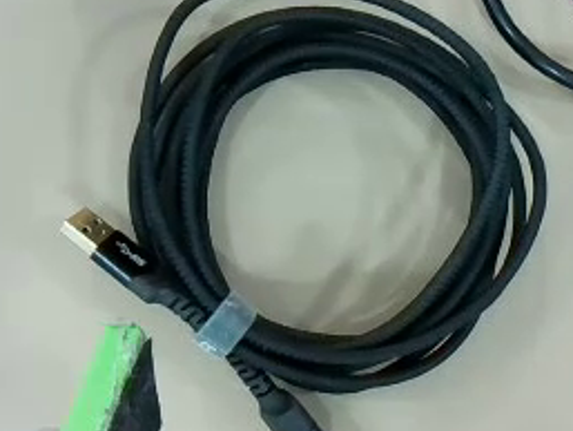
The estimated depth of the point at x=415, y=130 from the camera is 26.0 cm.
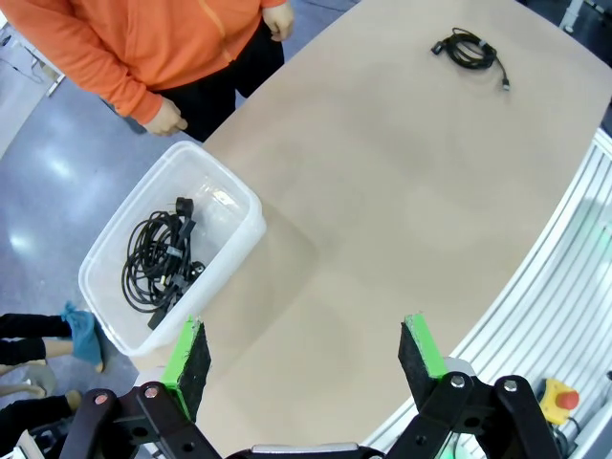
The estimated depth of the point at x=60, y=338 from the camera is 145.4 cm.
